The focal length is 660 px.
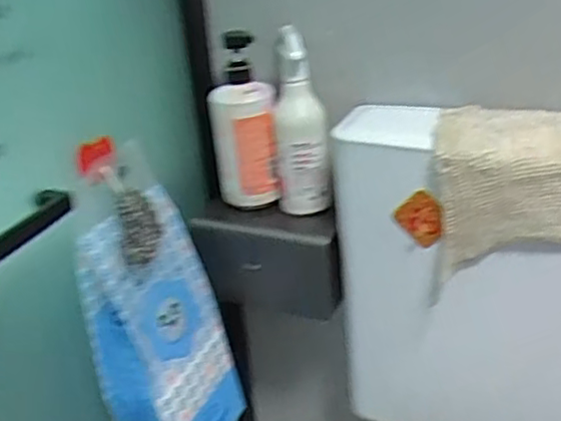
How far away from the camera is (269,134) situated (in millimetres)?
861

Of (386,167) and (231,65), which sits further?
(231,65)

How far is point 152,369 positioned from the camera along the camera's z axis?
0.801m

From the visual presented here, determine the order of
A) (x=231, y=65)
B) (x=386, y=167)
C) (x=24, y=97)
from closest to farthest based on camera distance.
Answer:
1. (x=24, y=97)
2. (x=386, y=167)
3. (x=231, y=65)

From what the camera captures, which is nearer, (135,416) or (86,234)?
(86,234)

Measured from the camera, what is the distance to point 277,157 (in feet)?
2.873

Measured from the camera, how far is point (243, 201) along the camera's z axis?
91.5 centimetres

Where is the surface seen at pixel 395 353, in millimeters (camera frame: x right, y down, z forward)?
(149, 185, 860)

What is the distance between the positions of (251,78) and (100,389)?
1.476ft

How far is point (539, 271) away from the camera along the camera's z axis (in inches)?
28.58

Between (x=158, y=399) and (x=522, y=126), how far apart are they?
528 millimetres

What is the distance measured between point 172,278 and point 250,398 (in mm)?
415

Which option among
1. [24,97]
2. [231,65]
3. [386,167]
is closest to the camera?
[24,97]

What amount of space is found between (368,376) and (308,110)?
36.6 cm

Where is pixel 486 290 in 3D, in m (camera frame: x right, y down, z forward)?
(0.235, 0.091, 0.758)

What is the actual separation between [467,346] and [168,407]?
1.226 ft

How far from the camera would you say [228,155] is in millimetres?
894

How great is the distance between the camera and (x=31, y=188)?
70.1 centimetres

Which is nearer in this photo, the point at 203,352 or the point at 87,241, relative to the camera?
the point at 87,241

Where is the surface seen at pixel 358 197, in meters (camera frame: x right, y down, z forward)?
(0.094, -0.015, 0.804)

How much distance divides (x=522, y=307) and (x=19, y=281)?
548 millimetres

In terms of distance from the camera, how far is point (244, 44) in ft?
2.729

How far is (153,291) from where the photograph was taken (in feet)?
2.694
